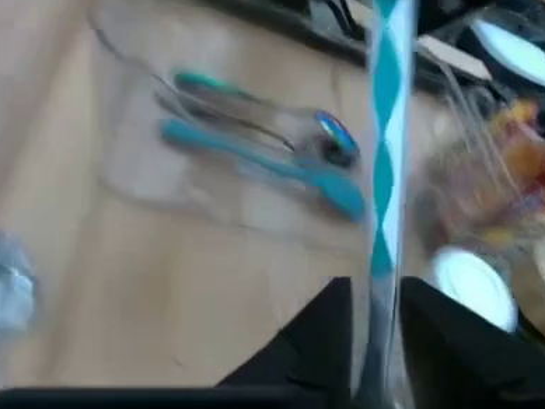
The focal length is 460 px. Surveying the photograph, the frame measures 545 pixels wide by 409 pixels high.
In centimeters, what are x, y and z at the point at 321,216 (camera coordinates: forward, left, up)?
(35.5, -3.9, -0.9)

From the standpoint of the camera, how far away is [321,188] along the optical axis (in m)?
0.374

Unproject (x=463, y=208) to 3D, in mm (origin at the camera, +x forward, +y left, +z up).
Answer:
(358, -158, -3)

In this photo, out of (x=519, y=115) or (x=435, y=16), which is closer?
(x=435, y=16)

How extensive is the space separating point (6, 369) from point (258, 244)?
0.154 metres

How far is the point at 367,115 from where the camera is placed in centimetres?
47.7

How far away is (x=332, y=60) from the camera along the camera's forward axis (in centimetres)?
51.6

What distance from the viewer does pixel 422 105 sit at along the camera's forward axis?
540 mm

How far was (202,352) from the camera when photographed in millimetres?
255

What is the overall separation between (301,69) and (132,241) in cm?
27.8

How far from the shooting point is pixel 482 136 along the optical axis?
12.78 inches

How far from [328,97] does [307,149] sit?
96mm

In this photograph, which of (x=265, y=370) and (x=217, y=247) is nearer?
(x=265, y=370)

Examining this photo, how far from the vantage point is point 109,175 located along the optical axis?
30.3cm

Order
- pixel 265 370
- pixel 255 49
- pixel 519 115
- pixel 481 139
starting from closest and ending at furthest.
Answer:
pixel 265 370 < pixel 481 139 < pixel 519 115 < pixel 255 49

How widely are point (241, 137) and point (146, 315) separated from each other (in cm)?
17.1

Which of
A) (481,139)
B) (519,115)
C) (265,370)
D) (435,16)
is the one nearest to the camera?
(265,370)

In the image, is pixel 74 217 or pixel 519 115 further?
pixel 519 115

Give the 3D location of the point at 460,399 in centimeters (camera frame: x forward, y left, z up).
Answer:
(6.5, -2.8, -3.0)

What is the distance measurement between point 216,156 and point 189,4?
0.653ft

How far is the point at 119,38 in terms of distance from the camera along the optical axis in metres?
0.388

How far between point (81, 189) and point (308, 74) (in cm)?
27.2

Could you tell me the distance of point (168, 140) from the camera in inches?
13.41
